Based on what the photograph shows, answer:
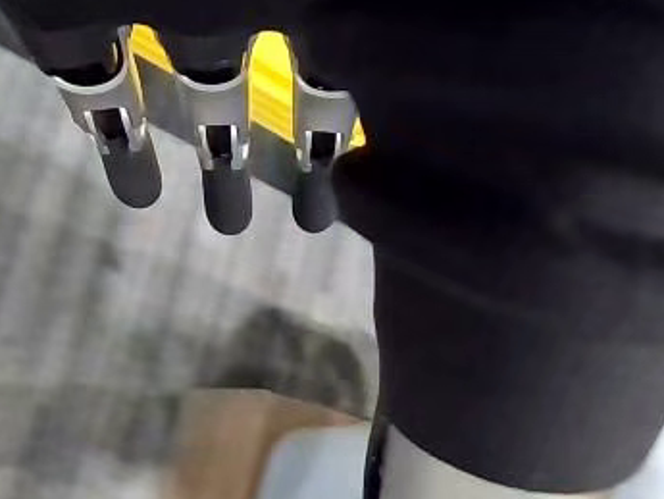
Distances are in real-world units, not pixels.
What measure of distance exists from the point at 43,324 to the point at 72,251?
75 mm

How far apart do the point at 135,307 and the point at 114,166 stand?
44.5 cm

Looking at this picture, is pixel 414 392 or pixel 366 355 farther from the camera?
pixel 366 355

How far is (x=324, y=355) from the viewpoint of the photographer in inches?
27.24

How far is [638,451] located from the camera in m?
0.079

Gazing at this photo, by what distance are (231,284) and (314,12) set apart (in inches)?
23.35

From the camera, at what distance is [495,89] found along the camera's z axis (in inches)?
2.21

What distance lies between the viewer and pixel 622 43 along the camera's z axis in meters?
0.050

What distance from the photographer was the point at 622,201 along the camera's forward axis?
57 millimetres

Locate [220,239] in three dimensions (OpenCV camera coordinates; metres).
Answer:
(-0.125, -0.009, 0.651)

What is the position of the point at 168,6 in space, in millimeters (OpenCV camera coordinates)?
(-22, -31, 81)

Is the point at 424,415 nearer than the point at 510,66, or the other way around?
the point at 510,66

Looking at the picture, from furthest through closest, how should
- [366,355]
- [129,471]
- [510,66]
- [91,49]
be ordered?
[366,355] → [129,471] → [91,49] → [510,66]

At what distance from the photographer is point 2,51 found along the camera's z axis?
22.69 inches

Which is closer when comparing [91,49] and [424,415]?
[424,415]

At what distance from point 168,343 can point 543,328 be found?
0.573 metres

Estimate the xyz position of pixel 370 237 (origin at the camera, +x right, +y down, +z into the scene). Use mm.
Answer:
(5, -1, 73)

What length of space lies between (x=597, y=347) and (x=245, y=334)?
598 millimetres

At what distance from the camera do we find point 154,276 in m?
0.607

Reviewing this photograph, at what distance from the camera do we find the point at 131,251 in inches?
23.65

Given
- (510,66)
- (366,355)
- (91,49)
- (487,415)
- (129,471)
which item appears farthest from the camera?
(366,355)

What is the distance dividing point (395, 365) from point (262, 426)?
0.550 metres

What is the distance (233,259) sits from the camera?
25.78 inches
